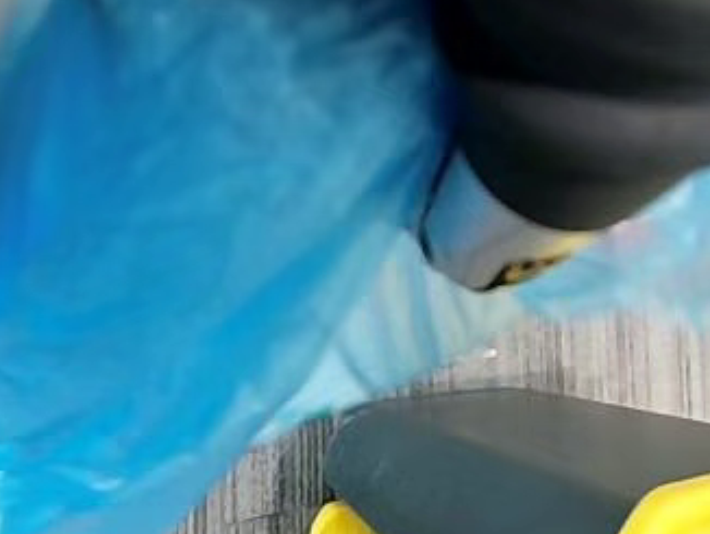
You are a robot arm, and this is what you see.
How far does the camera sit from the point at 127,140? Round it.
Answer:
0.10 m from the camera.
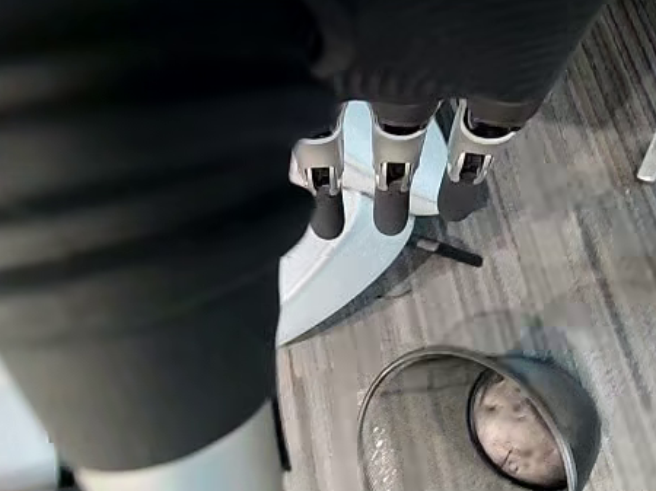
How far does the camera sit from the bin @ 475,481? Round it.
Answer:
0.62 m from the camera.
